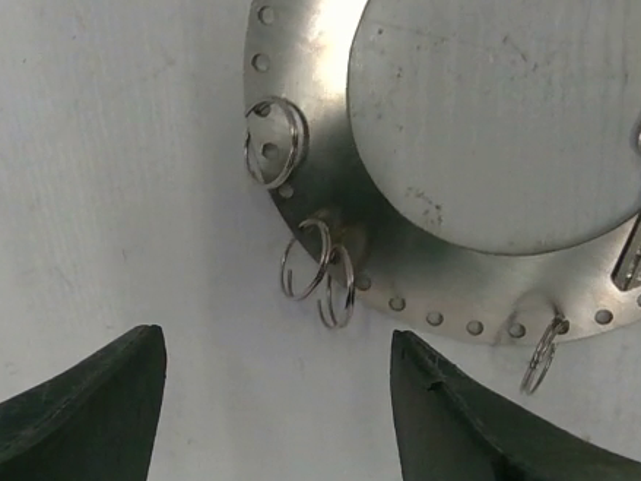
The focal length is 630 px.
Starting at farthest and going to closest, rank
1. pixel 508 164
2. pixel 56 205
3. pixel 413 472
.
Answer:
1. pixel 56 205
2. pixel 508 164
3. pixel 413 472

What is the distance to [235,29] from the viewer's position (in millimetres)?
164

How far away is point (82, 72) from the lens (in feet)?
0.57

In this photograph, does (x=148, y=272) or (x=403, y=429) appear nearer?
(x=403, y=429)

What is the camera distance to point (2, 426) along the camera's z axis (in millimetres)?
84

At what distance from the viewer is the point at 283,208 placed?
17.7cm

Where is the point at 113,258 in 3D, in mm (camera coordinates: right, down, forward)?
(-63, 5, 190)

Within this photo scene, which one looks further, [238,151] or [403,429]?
[238,151]

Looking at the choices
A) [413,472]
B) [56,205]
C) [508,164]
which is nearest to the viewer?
[413,472]

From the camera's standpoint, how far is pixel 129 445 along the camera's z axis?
11.7cm

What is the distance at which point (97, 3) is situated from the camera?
0.547ft

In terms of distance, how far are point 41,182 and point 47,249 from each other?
0.84 inches

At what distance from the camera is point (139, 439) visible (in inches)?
4.88

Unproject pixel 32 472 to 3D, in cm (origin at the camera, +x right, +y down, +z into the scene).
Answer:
(-3.6, 2.9, 7.5)

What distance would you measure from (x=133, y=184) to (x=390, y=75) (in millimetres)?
78

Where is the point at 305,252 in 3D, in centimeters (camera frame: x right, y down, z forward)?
(-0.4, 0.4, 18.1)

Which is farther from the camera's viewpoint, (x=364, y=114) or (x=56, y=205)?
(x=56, y=205)

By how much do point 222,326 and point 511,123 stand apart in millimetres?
101

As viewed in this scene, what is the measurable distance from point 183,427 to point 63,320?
0.05m

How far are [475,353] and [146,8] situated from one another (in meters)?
0.13

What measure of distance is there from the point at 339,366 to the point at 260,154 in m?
0.07

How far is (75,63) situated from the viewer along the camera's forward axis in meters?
0.17

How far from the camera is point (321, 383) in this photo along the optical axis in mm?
194
